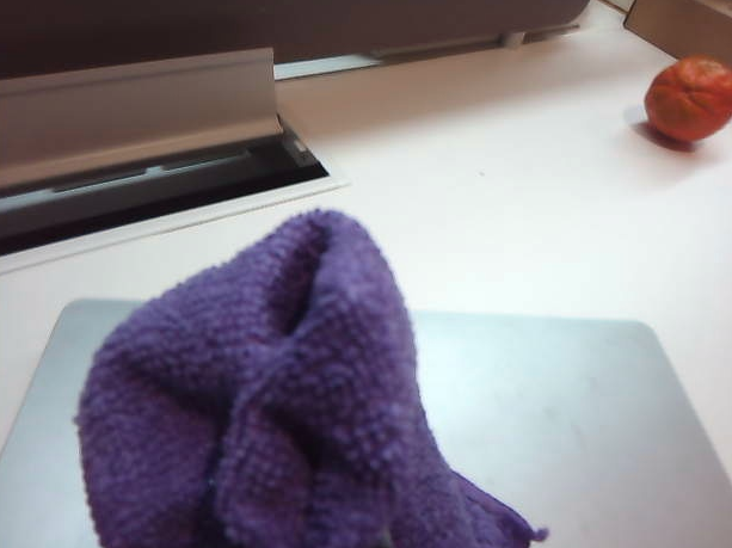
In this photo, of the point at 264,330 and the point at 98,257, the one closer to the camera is the point at 264,330.
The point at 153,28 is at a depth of 0.399 meters.
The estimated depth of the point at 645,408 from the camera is 0.275 meters.
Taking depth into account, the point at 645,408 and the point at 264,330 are 0.258 meters apart.
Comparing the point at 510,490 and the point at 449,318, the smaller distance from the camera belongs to the point at 510,490.
